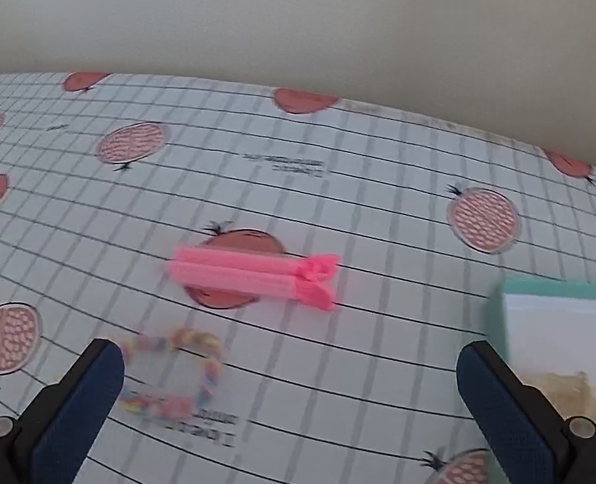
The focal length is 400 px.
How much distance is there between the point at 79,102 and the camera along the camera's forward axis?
394 mm

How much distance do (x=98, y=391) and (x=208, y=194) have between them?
23.3 cm

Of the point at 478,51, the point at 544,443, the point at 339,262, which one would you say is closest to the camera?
the point at 544,443

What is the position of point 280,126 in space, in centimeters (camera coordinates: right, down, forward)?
(-1.6, -10.7, 35.6)

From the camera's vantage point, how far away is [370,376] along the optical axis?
8.73 inches

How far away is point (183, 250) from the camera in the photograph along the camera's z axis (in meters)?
0.247

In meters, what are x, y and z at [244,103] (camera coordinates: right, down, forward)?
(-0.054, -0.139, 0.378)

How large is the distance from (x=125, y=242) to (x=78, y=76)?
12.27 inches

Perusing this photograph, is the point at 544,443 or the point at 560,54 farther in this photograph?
the point at 560,54

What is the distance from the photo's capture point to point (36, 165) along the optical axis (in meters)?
0.331

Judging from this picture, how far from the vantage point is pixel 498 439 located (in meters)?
0.078

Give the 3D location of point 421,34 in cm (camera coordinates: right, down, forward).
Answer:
(13.0, -21.4, 35.5)

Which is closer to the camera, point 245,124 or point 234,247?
point 234,247

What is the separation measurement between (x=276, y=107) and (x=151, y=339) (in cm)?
25.2

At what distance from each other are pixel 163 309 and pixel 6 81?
1.638 ft

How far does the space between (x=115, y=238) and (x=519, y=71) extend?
0.423 meters

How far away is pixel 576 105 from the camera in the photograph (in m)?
0.346

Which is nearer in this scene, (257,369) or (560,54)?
(257,369)

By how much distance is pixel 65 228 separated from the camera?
0.930ft

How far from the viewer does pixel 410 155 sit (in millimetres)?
337

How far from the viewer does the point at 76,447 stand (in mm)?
71

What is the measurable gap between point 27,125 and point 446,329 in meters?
0.480

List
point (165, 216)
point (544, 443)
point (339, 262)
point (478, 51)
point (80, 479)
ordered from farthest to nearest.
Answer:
point (478, 51) > point (165, 216) > point (339, 262) > point (80, 479) > point (544, 443)
